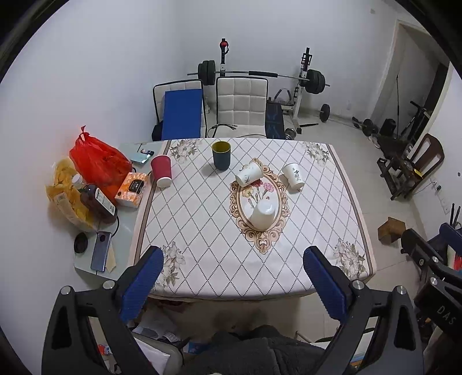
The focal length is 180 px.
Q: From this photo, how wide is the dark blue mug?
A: 7.2cm.
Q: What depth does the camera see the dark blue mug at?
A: 66.4cm.
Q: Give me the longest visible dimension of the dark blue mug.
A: 12.5cm.
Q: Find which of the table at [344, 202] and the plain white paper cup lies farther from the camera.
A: The table.
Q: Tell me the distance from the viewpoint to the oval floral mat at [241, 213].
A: 61.5cm.
